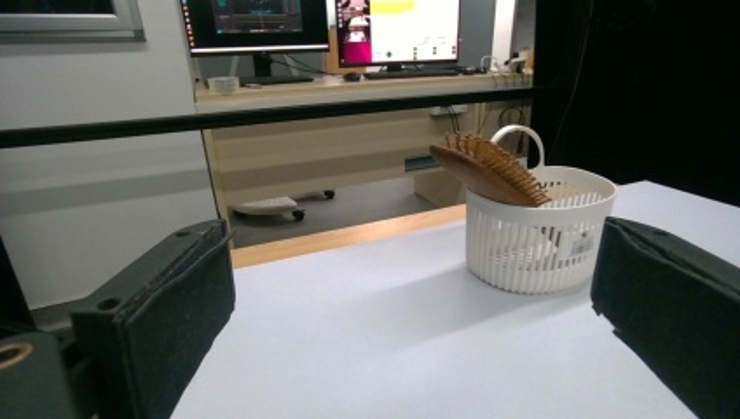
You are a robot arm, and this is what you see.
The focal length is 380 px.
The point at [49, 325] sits 1308 mm from the camera.
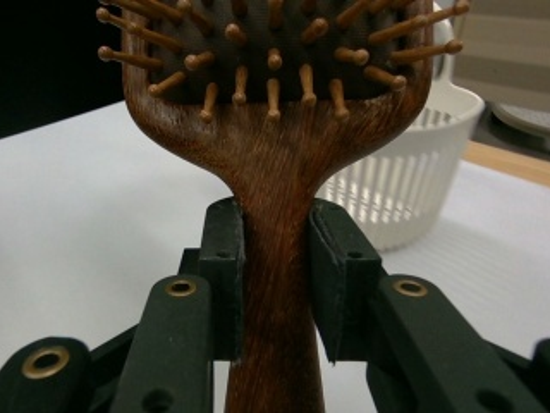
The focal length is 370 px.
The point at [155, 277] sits 262 mm from the camera.
